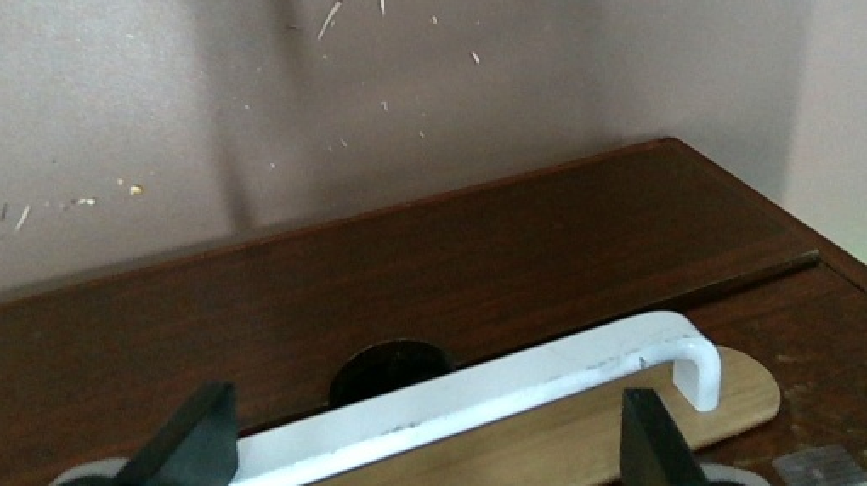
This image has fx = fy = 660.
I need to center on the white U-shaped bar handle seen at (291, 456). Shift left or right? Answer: left
